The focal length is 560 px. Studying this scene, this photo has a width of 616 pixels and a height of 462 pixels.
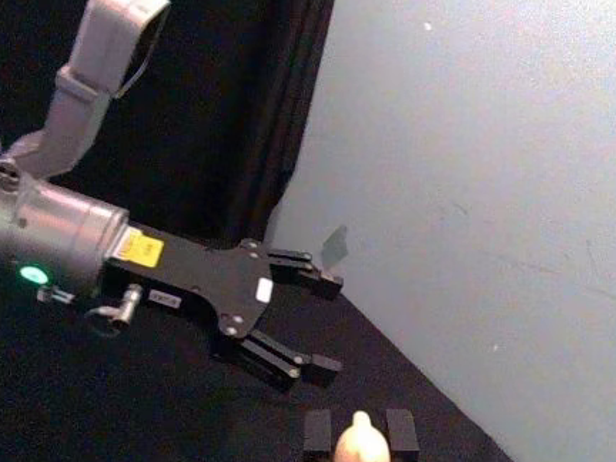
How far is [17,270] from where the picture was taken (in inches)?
12.64

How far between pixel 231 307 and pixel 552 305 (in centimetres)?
30.8

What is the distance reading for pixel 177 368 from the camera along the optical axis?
1.580 ft

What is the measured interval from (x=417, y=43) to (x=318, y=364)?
1.731 feet

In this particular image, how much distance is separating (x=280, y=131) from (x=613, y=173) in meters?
0.595

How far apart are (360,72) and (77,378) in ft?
1.940

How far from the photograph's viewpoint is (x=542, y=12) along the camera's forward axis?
547mm

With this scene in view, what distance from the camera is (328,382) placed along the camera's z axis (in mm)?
328

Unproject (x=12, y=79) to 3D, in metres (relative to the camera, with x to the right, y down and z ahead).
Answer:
(-0.422, -0.217, 0.823)

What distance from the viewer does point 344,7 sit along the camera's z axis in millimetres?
903

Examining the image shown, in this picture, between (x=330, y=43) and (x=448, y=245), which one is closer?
(x=448, y=245)

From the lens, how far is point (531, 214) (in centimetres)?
52.3

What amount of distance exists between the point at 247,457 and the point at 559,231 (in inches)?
12.91

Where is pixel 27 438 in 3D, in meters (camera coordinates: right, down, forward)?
(-0.176, 0.131, 0.354)

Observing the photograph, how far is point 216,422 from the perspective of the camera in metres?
0.426

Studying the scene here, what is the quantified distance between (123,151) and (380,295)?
487mm

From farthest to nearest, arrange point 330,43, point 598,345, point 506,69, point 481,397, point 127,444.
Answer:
1. point 330,43
2. point 506,69
3. point 481,397
4. point 598,345
5. point 127,444

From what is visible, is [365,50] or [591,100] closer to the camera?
[591,100]

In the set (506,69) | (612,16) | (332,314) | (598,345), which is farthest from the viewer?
(332,314)

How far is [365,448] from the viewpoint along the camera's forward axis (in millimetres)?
141

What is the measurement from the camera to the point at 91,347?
0.471 metres

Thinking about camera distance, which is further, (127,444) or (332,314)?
(332,314)

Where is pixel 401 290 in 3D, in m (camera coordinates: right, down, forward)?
(0.114, 0.072, 0.677)
